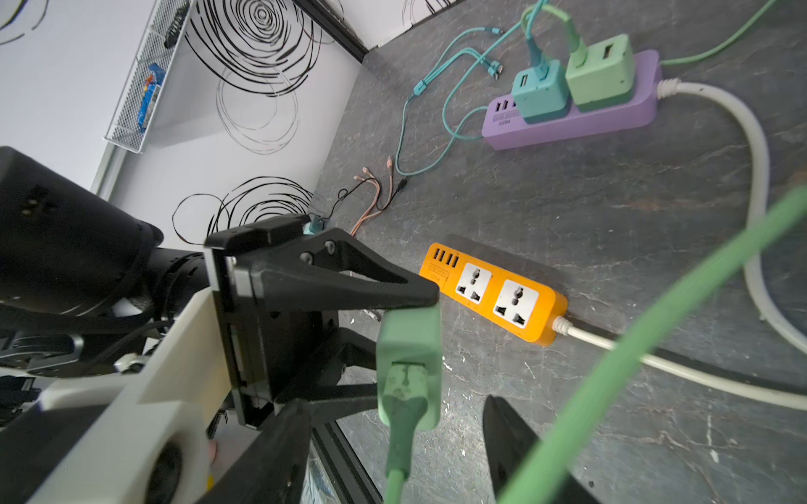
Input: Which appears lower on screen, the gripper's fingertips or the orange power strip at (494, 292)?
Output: The gripper's fingertips are lower in the frame.
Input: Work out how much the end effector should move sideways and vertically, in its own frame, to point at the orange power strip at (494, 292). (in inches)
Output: The gripper should go 4.0 inches right and 2.9 inches down.
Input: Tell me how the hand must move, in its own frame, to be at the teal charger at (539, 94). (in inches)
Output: The hand-frame displacement from the fingertips to the teal charger at (539, 94) is 5.4 inches right, 3.5 inches up and 9.0 inches forward.
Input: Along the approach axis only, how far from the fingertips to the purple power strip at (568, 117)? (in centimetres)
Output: 23.5 centimetres ahead.
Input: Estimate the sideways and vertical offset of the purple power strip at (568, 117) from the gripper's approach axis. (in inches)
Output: It's 6.8 inches right and 2.8 inches up.
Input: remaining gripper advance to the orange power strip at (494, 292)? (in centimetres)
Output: 16.9 centimetres forward.
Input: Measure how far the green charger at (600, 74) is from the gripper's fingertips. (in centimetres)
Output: 27.8 centimetres from the fingertips.
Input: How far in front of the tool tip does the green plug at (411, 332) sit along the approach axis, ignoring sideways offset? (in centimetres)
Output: Approx. 2.6 centimetres.
